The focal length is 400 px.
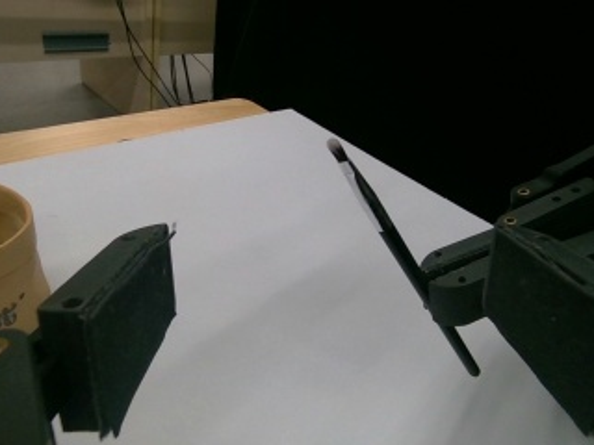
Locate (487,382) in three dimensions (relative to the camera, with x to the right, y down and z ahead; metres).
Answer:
(0.136, 0.115, 0.291)

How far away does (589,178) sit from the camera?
182 mm

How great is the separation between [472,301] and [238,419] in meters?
0.150

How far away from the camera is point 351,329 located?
0.993 ft

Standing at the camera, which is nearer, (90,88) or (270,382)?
(270,382)

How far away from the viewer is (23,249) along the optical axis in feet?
0.669

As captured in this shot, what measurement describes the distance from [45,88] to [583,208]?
2.180 metres

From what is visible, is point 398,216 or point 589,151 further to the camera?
point 398,216

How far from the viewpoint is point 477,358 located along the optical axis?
12.07 inches

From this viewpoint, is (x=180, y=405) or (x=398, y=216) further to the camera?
(x=398, y=216)

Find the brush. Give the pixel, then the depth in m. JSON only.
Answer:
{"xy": [387, 230], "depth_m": 0.140}

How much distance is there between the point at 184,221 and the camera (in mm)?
356

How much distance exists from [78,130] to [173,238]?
241 mm

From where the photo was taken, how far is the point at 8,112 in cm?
158.0

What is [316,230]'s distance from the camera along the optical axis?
0.392 metres

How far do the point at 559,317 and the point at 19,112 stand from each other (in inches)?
78.01

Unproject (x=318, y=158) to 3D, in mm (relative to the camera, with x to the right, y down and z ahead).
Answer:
(27, -82, 516)

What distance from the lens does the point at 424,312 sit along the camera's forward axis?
1.102ft
